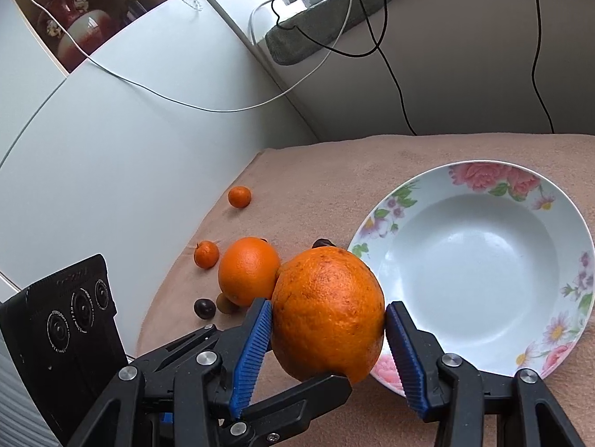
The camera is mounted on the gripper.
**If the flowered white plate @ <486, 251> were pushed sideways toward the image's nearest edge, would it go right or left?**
right

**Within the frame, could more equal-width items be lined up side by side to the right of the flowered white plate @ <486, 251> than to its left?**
no

